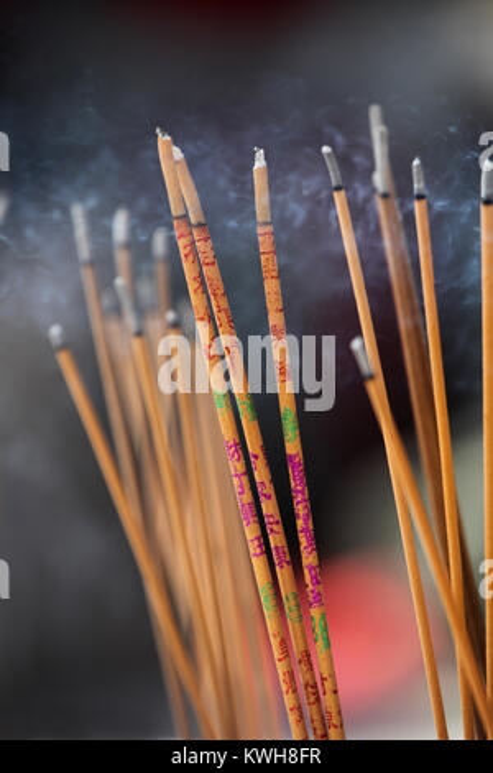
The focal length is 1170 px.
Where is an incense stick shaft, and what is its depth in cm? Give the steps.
Position in the image: (393, 476)
Endpoints: (339, 189), (442, 737)
Apparent span = sqrt((442 - 339)^2 + (737 - 189)^2) = 558 px
Actual span: about 20.8 cm
Depth = focal length * actual span / apparent span = 1170 * 20.8 / 558 = 43.6 cm
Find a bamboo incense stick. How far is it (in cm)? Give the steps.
Position in the image: (232, 443)
Endpoints: (158, 132), (301, 739)
Apparent span = sqrt((301 - 158)^2 + (739 - 132)^2) = 624 px
Actual span: about 23.3 cm
Depth = focal length * actual span / apparent span = 1170 * 23.3 / 624 = 43.7 cm
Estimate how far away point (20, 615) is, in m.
0.55
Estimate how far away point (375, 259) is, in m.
0.52
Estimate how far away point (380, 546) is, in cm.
52.8
